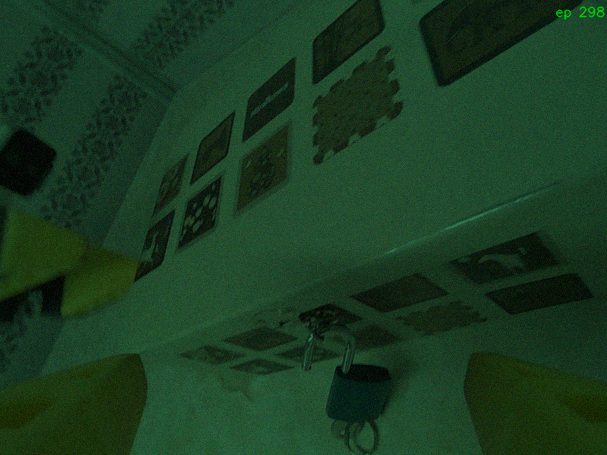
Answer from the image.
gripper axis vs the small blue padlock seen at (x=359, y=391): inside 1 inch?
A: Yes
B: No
B
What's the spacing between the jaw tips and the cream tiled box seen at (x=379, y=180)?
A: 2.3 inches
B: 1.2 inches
A
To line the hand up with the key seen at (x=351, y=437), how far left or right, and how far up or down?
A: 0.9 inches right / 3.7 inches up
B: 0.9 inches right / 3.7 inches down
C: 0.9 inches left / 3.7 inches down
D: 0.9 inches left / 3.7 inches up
B
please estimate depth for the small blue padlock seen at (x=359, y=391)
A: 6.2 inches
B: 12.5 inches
A
